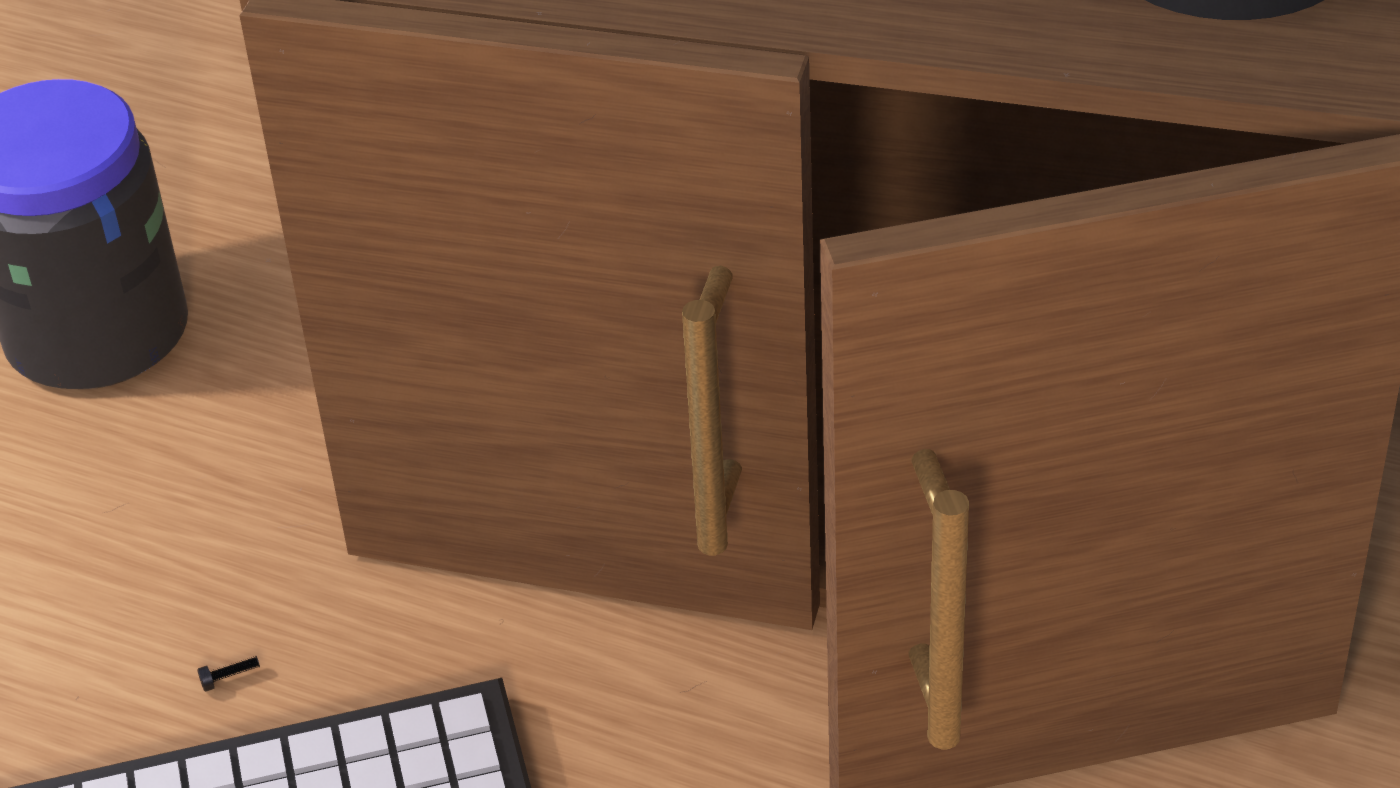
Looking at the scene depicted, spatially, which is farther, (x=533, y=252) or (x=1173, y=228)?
(x=533, y=252)

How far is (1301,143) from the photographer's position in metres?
1.046

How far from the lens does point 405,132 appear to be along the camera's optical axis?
0.904 metres

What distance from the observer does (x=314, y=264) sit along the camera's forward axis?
960mm

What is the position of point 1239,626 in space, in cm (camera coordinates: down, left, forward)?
(8.2, -19.0, 94.2)

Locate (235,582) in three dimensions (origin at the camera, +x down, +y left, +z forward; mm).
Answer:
(75, 186, 1067)

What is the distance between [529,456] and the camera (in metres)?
1.003

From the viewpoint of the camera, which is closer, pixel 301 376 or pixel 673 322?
pixel 673 322

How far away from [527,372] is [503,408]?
0.92 inches

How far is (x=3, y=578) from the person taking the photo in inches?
42.28

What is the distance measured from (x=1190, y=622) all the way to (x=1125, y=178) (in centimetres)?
22.2

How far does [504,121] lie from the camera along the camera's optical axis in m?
0.890

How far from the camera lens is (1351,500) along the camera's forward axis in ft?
2.978

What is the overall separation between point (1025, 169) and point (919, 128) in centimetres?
4.6

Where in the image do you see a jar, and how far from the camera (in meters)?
[82,240], 1.090 meters

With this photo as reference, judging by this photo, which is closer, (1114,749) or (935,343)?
(935,343)

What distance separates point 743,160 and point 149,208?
1.118ft

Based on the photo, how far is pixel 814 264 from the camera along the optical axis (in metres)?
1.155
